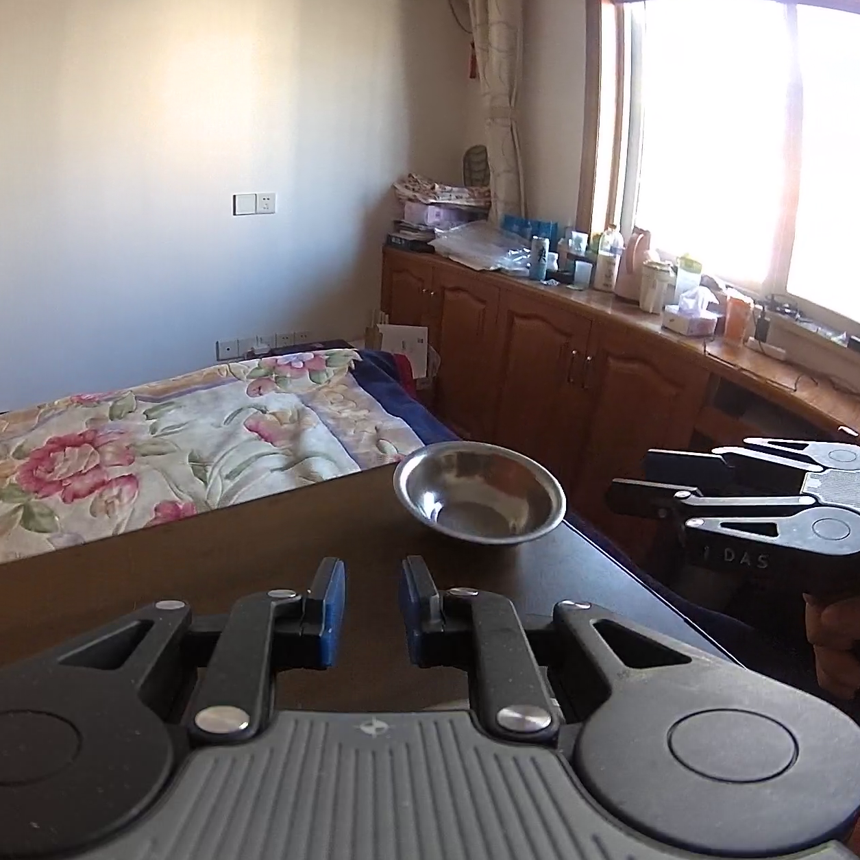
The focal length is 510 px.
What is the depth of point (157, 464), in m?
0.911
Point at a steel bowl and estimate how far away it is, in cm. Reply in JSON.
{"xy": [480, 491], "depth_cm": 41.7}
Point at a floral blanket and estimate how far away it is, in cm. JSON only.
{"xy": [98, 457], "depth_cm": 91.2}
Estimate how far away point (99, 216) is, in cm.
147.7
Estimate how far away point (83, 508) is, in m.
0.773
